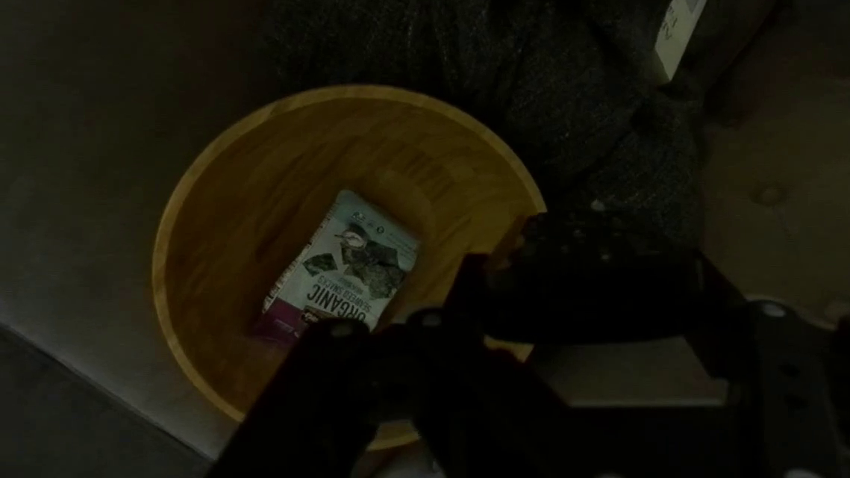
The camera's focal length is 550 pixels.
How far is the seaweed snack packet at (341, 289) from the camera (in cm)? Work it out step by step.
Physical size: about 8.7 cm
Edges: (296, 256), (380, 317)
Size in the image = sqrt((380 - 296)^2 + (317 - 256)^2) = 104 px
Distance = focal length * physical size / size in the image = 550 * 8.7 / 104 = 46.0 cm
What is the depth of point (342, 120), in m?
0.414
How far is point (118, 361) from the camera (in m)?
0.511
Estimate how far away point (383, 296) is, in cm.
47.3
